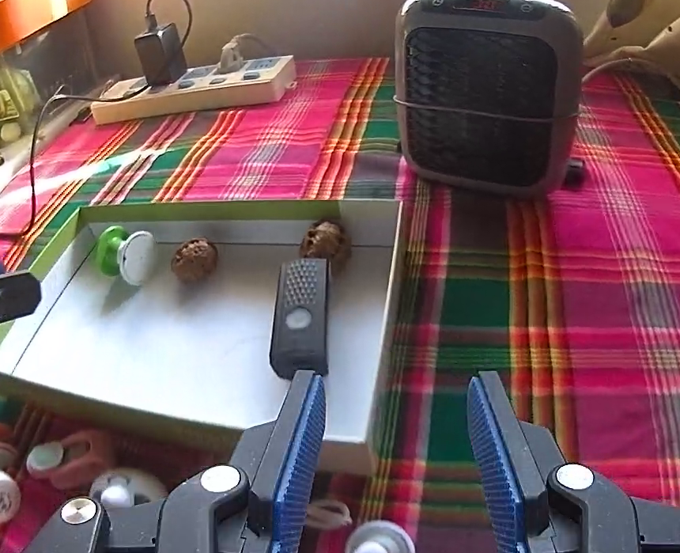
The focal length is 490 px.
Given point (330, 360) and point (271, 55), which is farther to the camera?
point (271, 55)

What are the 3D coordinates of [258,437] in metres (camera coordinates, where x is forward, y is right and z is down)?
(0.094, -0.017, 0.033)

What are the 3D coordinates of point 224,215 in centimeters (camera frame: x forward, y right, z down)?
(30.4, -7.4, -3.8)

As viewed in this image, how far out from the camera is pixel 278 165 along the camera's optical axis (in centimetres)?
38.4

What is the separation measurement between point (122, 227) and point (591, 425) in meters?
0.322

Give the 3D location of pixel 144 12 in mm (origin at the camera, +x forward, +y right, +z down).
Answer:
(610, -303, -388)

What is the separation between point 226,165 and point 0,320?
0.855 ft

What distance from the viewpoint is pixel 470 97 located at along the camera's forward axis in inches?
10.70

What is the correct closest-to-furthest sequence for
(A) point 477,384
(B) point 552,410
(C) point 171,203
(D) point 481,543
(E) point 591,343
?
(A) point 477,384 → (D) point 481,543 → (B) point 552,410 → (E) point 591,343 → (C) point 171,203

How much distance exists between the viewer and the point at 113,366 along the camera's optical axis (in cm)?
26.0

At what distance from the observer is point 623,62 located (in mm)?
424

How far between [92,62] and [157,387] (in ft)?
2.125

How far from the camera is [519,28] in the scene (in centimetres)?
23.1

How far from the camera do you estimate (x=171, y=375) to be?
25.1 cm

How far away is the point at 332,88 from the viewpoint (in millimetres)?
487

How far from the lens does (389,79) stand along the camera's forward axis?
48.6 centimetres

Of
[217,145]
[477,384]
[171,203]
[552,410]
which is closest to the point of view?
[477,384]

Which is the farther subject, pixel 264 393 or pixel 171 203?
pixel 171 203

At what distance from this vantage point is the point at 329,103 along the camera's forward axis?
0.463 m

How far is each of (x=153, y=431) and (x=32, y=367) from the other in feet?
0.416

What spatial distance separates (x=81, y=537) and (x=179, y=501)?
0.062ft

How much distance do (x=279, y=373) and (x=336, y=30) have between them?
495 millimetres

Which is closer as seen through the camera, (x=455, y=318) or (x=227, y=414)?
(x=227, y=414)
